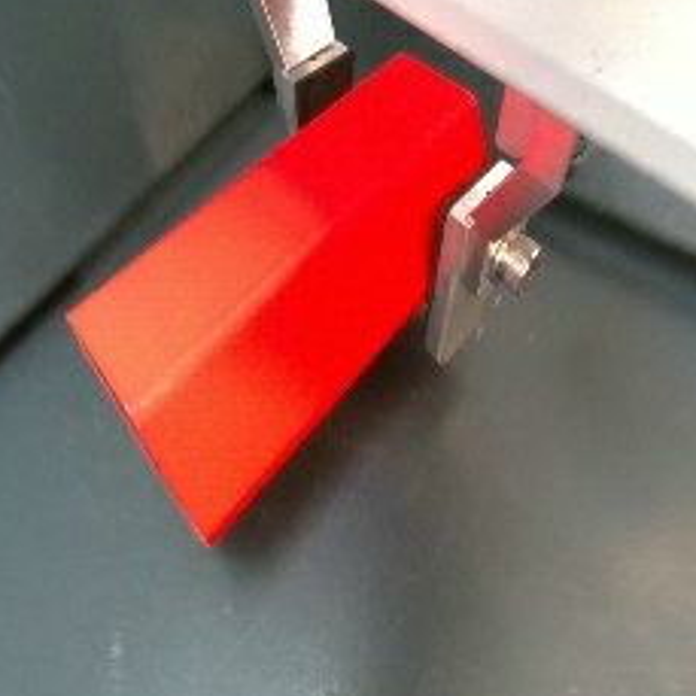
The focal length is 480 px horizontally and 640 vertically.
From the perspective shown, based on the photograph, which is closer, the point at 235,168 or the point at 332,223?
the point at 332,223

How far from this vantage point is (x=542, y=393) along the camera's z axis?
0.149 m

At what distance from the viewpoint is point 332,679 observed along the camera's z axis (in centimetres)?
11.3

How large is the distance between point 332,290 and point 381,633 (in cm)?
6.5

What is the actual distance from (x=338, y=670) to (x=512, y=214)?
9.2 centimetres

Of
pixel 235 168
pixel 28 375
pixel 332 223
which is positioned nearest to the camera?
pixel 332 223

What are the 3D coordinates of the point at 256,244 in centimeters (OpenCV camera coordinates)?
(-2.1, -1.8, 11.2)

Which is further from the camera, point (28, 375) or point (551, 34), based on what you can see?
point (28, 375)

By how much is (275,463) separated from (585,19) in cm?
9.1

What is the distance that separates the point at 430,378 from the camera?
0.152 m

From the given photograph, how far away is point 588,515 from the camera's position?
13.0 centimetres

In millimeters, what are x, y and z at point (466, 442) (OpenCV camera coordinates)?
(35, 21, 142)

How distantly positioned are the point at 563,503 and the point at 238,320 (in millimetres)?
96

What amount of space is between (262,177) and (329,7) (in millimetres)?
122

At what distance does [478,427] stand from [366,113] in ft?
0.250

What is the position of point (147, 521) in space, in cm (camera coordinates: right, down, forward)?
(-5.6, 3.7, 13.3)

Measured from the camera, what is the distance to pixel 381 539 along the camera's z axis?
0.129m

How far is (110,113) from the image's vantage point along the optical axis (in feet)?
0.586

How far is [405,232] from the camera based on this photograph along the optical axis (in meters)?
0.126

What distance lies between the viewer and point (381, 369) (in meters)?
0.155

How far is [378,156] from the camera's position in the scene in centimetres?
12.3

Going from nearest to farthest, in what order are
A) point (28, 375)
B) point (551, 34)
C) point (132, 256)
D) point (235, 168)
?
point (551, 34)
point (28, 375)
point (132, 256)
point (235, 168)

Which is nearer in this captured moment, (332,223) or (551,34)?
(551,34)
